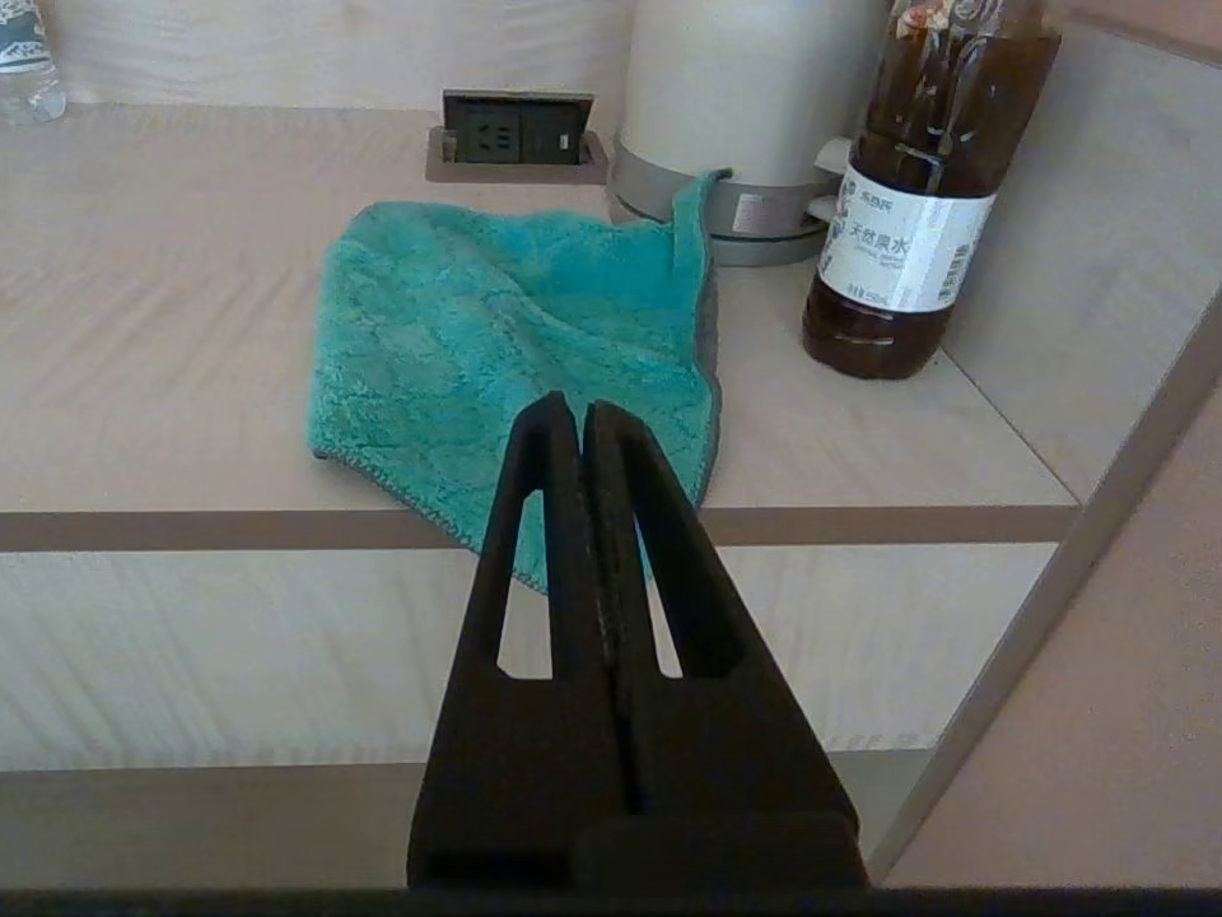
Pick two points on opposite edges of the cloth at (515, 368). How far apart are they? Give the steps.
Actual size ≈ 18.9 cm
Endpoints: (311, 385), (715, 353)
Size in the image = √((715 - 311)² + (385 - 353)²) = 405 px
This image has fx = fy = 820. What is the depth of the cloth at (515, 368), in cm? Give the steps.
Depth = focal length × actual size / size in the image = 820 × 18.9 / 405 = 38.3 cm
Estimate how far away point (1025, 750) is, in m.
0.41
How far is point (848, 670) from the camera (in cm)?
40.0
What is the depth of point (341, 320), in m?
0.39
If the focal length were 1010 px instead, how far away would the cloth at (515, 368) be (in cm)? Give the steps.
Depth = focal length × actual size / size in the image = 1010 × 18.9 / 405 = 47.1 cm
